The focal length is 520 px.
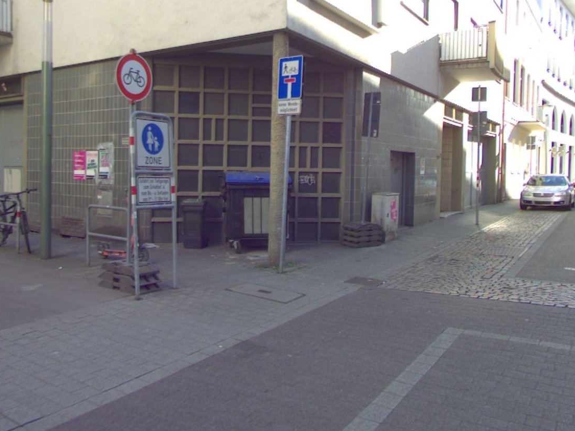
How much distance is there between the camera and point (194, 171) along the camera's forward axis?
33.6 feet

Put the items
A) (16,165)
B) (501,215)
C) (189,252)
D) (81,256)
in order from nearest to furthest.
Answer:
(81,256)
(189,252)
(16,165)
(501,215)

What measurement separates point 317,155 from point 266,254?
272 centimetres

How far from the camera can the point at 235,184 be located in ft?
30.4

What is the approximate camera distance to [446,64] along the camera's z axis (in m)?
15.3

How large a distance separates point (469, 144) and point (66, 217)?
14.3 m

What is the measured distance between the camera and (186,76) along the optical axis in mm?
9969

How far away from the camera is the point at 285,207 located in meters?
9.63

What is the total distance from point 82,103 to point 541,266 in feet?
29.7

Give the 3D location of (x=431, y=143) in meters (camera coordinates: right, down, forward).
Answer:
(4.04, -2.00, 15.20)

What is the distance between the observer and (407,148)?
43.9 feet

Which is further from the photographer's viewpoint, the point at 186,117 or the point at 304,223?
the point at 304,223

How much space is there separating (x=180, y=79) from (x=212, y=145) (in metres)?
1.43

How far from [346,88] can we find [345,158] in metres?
1.40

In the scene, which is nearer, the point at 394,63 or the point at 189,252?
the point at 189,252

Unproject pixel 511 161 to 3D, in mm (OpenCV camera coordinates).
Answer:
(11013, -2636, 27204)

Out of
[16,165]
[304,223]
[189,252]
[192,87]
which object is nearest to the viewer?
[189,252]

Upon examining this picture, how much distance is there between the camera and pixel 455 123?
1902 cm

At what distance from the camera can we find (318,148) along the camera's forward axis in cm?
1080

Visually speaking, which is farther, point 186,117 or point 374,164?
point 374,164

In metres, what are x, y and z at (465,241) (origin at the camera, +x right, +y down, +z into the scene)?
(3.82, 0.52, 11.96)

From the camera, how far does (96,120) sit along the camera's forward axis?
10.4 metres

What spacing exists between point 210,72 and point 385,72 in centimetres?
412
